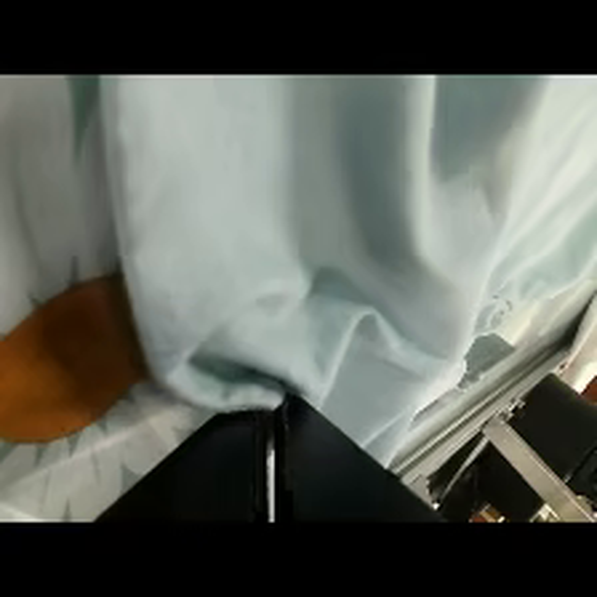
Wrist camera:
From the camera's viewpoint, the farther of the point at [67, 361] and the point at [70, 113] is the point at [67, 361].
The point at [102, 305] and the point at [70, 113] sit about 35 millimetres from each other.
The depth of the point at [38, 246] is 96 millimetres.
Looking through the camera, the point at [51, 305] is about 104 millimetres away.
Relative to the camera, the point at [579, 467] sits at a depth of 560 millimetres.
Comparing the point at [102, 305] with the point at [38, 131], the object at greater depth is the point at [102, 305].
